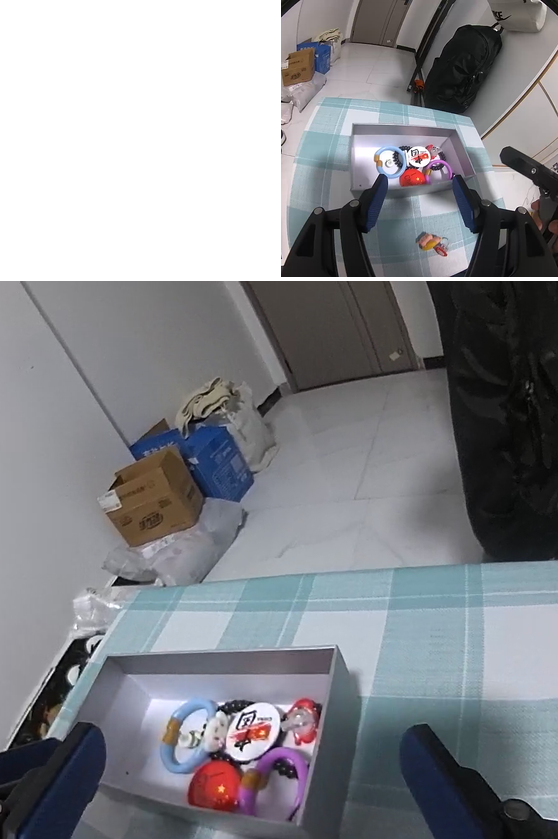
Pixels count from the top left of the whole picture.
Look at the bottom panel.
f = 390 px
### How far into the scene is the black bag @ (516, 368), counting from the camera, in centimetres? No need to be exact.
26 centimetres

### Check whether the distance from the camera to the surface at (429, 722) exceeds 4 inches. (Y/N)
Y

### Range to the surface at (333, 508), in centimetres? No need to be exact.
122 centimetres

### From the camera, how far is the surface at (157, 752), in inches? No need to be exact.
10 inches

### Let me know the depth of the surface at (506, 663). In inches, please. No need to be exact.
8 inches

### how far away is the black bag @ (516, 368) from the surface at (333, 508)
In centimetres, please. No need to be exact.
96 centimetres

